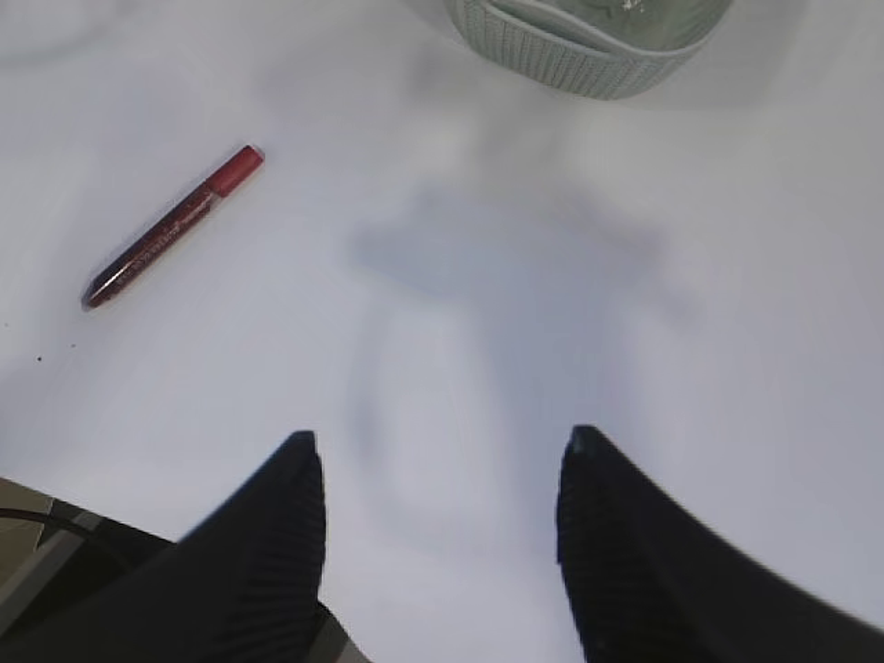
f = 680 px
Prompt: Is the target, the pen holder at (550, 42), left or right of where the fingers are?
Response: right

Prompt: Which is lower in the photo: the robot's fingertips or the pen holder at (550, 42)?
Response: the robot's fingertips

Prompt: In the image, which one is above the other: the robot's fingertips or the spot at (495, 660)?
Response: the robot's fingertips

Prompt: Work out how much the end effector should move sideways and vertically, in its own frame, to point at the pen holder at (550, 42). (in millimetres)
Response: right 60 / up 53

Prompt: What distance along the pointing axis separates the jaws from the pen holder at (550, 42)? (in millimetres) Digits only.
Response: 254

